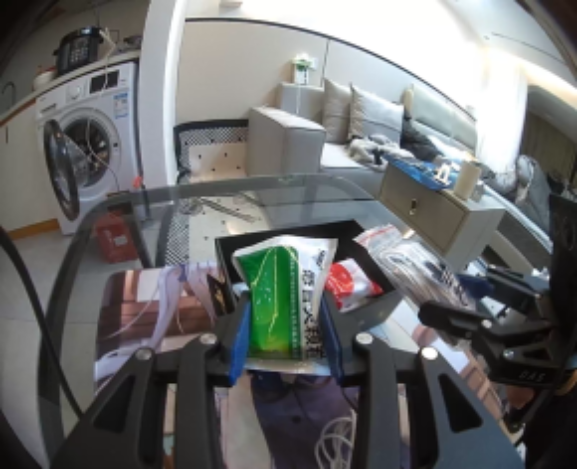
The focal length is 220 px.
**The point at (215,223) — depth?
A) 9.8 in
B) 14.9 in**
B) 14.9 in

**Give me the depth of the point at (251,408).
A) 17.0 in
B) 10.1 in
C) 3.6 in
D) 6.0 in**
D) 6.0 in

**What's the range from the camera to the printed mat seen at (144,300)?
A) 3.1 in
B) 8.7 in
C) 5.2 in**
B) 8.7 in

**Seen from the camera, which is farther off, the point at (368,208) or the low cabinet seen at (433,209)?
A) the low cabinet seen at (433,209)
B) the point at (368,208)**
A) the low cabinet seen at (433,209)

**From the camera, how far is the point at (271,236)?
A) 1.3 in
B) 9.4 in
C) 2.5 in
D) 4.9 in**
B) 9.4 in

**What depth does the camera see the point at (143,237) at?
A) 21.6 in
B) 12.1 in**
B) 12.1 in

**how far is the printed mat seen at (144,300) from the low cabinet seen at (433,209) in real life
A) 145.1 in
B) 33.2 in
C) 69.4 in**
B) 33.2 in

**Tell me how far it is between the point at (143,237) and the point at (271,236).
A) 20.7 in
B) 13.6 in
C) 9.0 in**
C) 9.0 in

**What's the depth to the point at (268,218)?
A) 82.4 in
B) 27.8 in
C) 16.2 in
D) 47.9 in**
C) 16.2 in

